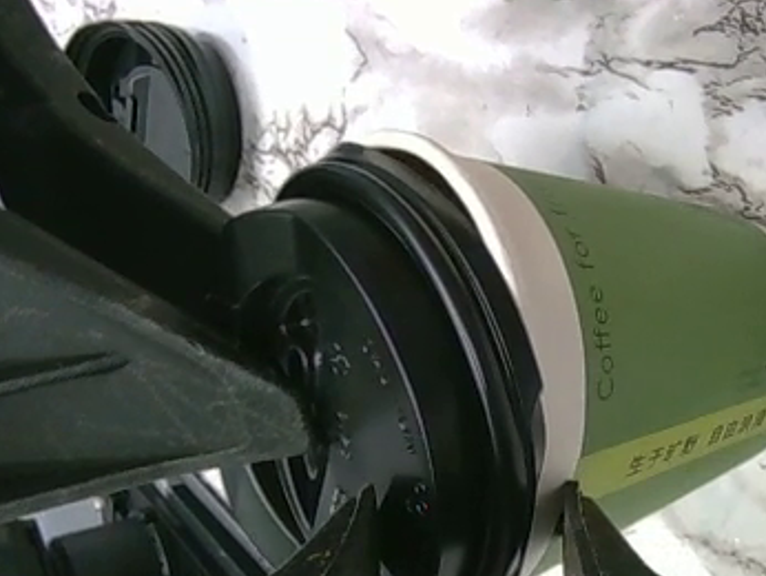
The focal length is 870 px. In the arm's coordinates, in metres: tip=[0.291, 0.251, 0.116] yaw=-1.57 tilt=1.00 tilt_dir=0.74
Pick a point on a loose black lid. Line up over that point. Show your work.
Loose black lid: pixel (162, 98)
Going straight down, the gripper lands at: (475, 516)
Error right in the picture ≈ -0.294 m
Error up in the picture ≈ 0.105 m
Picture right, in the arm's axes = (cos(yaw), sin(yaw)) = (cos(-1.57), sin(-1.57)) = (0.001, -1.000)
Picture up, in the arm's axes = (-sin(yaw), cos(yaw)) = (1.000, 0.001)
Move = error right × picture right + error up × picture up = -0.294 × (0.001, -1.000) + 0.105 × (1.000, 0.001) = (0.105, 0.294) m
Target = tip + move = (0.291, 0.251) + (0.105, 0.294) = (0.396, 0.545) m
Distance to move = √(0.105² + 0.294²) = 0.312 m
Lined up to begin with (within 0.02 m)? 0.312 ≥ 0.02, so no
